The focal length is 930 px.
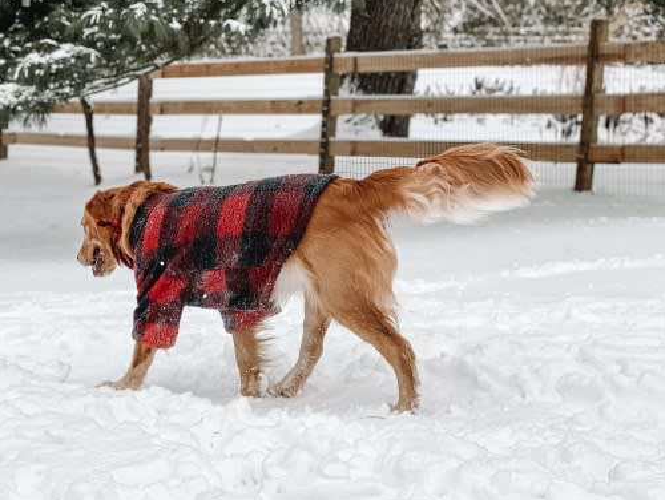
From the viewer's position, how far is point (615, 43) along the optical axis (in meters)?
8.19

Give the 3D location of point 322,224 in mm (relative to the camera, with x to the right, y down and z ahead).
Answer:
(-39, -99, 3534)

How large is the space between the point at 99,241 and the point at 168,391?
0.90 meters

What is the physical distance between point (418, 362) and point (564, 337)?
79 cm

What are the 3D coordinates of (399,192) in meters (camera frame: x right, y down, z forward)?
(0.25, -0.22, 3.56)

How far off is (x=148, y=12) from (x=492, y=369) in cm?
432

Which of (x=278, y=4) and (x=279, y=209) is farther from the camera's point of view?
(x=278, y=4)

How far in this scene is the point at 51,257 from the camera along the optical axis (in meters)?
7.95

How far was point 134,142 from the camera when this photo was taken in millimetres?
11716

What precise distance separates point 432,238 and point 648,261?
2.10 m

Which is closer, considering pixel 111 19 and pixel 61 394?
pixel 61 394

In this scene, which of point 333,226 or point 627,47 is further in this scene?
point 627,47

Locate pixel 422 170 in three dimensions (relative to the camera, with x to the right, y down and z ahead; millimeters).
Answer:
(336, -299, 3538)

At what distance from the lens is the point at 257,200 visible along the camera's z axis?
3.62m

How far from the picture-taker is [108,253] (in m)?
4.22

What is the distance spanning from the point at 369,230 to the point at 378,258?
112 mm

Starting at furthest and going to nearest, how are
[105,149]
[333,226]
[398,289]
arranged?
[105,149] > [398,289] > [333,226]

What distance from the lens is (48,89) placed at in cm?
757

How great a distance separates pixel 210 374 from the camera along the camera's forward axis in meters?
4.33

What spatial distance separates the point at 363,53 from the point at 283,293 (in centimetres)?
589

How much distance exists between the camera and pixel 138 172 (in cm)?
1135

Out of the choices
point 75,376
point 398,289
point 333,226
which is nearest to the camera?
point 333,226

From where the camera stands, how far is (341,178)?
3658 mm
